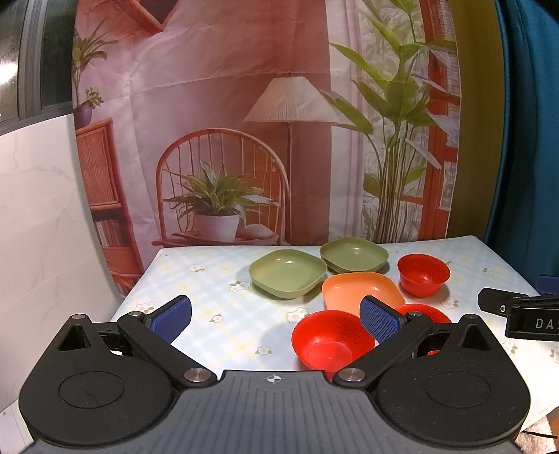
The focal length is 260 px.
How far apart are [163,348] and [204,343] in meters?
0.364

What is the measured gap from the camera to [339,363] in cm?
34.5

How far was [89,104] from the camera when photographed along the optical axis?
2.031ft

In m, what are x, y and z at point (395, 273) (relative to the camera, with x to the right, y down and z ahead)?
(0.273, 0.085, 0.542)

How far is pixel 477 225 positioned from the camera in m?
0.740

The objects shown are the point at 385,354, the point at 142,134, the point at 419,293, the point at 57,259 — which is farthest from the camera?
the point at 57,259

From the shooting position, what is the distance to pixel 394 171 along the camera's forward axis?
0.650m

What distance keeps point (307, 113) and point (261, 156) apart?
0.550 feet

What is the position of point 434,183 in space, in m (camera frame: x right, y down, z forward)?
(0.463, -0.151, 0.645)

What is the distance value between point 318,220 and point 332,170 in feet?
0.495

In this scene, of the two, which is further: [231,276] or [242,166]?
[242,166]

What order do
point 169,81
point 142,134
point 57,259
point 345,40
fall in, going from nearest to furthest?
1. point 345,40
2. point 169,81
3. point 142,134
4. point 57,259

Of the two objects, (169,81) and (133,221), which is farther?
(133,221)

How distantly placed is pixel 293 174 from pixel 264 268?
0.275 metres

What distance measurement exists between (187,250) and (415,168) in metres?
0.671

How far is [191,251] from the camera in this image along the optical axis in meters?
0.686

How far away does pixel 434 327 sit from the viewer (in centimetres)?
8.5

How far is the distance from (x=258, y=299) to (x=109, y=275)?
35.78 inches

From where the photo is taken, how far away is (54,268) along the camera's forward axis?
0.766 m

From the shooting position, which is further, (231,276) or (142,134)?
(142,134)

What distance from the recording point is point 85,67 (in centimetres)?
56.0

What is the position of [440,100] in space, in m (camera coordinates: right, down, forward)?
(0.454, -0.373, 0.541)

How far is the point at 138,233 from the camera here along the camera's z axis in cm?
81.4
